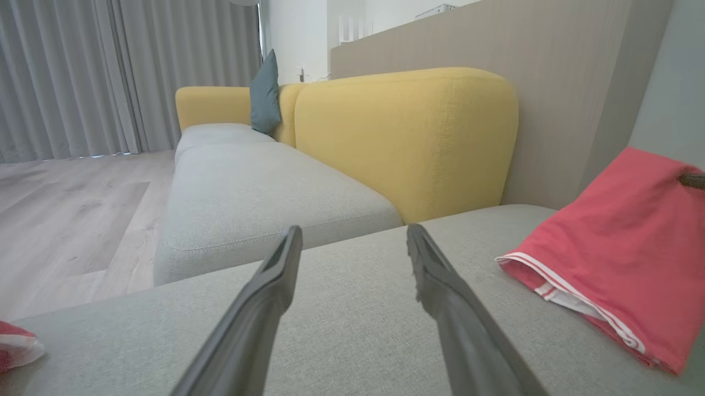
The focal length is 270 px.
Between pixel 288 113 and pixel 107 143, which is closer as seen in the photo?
pixel 288 113

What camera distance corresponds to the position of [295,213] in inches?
23.95

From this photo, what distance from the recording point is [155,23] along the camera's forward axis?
8.766ft

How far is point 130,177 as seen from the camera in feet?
6.76

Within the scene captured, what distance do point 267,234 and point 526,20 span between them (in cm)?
85.8

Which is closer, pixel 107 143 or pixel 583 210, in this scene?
pixel 583 210

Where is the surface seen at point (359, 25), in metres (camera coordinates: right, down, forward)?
(0.043, -1.200, 1.722)

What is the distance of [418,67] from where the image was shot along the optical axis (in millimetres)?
1065

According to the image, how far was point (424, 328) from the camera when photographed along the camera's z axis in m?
0.27

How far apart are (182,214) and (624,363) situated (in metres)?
0.74

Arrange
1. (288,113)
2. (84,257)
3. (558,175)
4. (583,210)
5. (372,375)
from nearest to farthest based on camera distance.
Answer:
(372,375) → (583,210) → (558,175) → (84,257) → (288,113)

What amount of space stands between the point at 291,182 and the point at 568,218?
0.61 m

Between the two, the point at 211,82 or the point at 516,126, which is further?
the point at 211,82

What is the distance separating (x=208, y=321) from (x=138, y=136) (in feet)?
11.66

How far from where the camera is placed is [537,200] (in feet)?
2.45

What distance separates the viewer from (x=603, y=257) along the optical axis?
0.28m

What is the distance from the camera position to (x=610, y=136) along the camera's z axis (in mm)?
653

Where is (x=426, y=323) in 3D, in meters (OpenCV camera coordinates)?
(0.074, 0.115, 0.270)

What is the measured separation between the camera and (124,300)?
1.041ft

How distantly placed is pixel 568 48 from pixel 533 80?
99mm

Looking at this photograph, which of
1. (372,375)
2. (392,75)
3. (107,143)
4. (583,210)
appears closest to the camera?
(372,375)

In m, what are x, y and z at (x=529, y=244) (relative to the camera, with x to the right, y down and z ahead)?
(0.218, 0.043, 0.328)

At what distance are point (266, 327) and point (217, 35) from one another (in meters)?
3.83
